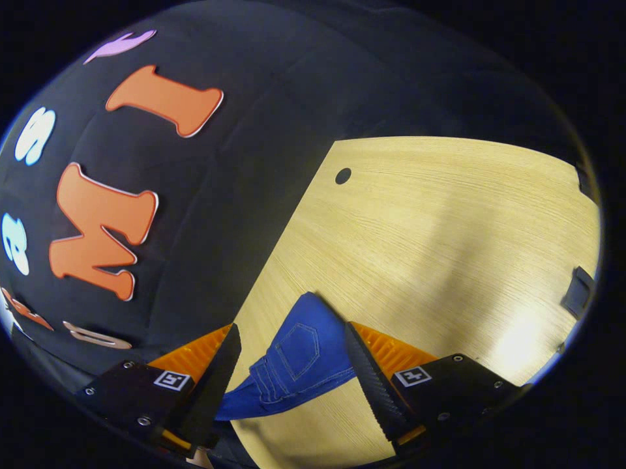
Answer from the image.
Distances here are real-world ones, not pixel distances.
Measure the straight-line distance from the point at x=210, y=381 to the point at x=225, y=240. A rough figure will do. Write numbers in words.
fifty-one centimetres
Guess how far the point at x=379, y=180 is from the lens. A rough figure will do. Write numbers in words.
forty-three centimetres
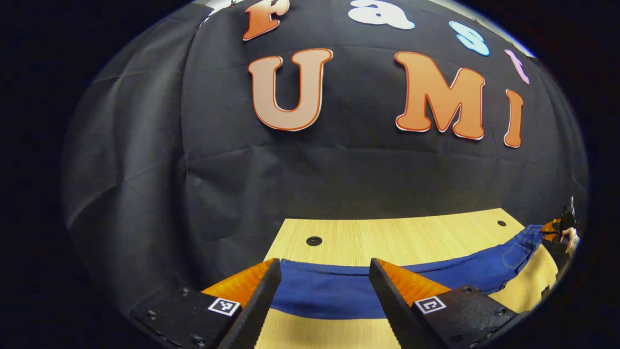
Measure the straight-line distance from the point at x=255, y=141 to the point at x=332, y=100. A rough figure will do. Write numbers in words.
thirty-one centimetres
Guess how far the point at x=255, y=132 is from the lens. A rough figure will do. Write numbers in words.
sixty-one centimetres
